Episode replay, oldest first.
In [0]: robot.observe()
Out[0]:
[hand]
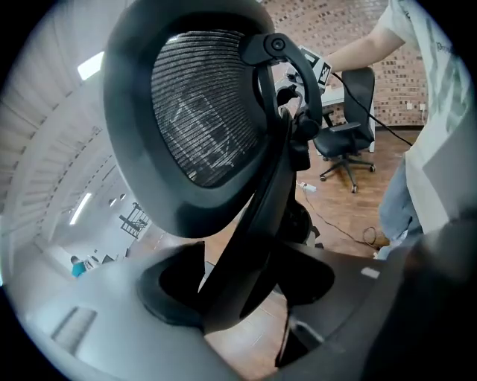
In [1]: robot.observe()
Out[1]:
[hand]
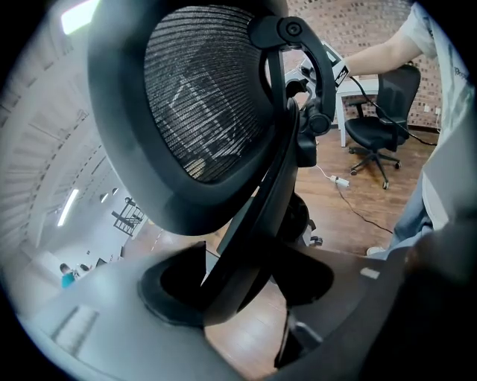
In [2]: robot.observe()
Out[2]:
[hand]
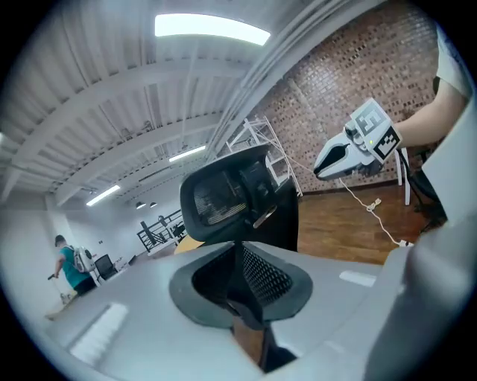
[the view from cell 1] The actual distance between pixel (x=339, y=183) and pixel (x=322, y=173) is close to 23.8 centimetres.
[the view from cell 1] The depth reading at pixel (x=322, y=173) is 114.8 centimetres.
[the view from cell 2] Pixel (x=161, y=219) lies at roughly 314.0 centimetres from the camera.
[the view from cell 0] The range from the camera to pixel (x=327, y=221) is 84.9 centimetres.
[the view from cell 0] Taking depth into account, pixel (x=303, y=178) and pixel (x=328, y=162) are 41.2 centimetres apart.
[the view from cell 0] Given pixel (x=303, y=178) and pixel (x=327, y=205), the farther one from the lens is pixel (x=303, y=178).
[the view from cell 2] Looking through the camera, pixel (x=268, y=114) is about 220.5 centimetres away.
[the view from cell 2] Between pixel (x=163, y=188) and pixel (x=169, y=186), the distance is 24.9 centimetres.
